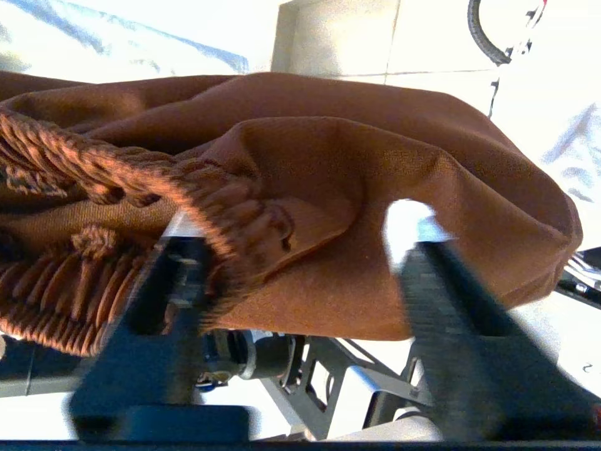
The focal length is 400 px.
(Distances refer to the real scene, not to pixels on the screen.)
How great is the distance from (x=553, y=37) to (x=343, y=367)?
17.74 inches

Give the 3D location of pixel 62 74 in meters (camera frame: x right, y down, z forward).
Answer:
(-0.516, -0.328, 0.829)

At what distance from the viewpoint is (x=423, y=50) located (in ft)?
3.38

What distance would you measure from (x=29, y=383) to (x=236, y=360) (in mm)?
267

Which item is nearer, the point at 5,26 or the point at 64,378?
the point at 64,378

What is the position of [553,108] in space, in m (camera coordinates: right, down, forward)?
(0.266, -0.123, 0.444)

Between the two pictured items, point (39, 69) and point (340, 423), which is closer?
point (340, 423)

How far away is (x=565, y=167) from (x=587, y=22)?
0.14 meters

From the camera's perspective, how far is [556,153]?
17.62 inches

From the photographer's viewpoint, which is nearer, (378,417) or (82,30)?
(378,417)

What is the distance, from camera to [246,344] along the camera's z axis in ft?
1.99

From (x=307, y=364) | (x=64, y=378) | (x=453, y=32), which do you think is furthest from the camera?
(x=453, y=32)

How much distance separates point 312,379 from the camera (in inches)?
24.41

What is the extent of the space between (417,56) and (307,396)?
86.8 cm

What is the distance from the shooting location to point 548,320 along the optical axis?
0.53m

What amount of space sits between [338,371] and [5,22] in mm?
900

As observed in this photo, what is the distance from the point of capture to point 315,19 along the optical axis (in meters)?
1.45

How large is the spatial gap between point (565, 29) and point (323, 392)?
52.1cm

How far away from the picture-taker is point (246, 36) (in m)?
1.51

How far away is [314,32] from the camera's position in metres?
1.46

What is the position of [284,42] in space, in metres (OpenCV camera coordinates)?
(-0.066, -0.719, 1.580)

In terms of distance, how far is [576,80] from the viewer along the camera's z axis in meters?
0.42

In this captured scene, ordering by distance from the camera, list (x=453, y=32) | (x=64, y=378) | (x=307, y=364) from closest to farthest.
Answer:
(x=64, y=378) → (x=307, y=364) → (x=453, y=32)
